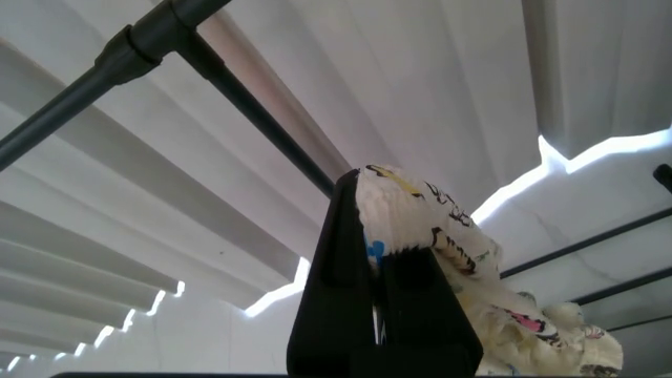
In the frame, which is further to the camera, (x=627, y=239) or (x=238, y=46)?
(x=627, y=239)

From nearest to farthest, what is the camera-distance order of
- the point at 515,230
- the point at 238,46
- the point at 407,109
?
the point at 238,46 < the point at 407,109 < the point at 515,230

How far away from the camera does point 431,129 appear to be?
92.6 cm

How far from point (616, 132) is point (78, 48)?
1415 mm

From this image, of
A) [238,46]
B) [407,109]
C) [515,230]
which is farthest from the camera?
[515,230]

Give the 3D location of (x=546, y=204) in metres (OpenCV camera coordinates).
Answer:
(0.695, 0.045, 1.102)

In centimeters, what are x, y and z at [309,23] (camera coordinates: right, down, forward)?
(-4.8, -33.6, 68.3)

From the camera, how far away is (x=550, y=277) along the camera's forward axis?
39.72 inches

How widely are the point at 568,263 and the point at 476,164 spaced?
394 millimetres

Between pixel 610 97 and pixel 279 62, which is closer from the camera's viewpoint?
pixel 279 62

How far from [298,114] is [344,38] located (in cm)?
23.2

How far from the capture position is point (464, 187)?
1128mm

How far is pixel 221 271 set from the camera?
1.24m

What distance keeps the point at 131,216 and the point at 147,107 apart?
36.0cm

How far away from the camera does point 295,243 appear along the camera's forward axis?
1.25m

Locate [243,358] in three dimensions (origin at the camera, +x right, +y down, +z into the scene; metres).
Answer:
(-0.363, 0.679, 1.369)

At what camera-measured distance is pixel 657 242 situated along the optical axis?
3.040 feet

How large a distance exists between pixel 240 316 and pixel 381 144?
997 mm

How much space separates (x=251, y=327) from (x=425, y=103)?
3.688ft

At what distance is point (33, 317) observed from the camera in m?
1.50

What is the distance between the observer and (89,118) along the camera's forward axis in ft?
2.48

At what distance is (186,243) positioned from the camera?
1.08 m
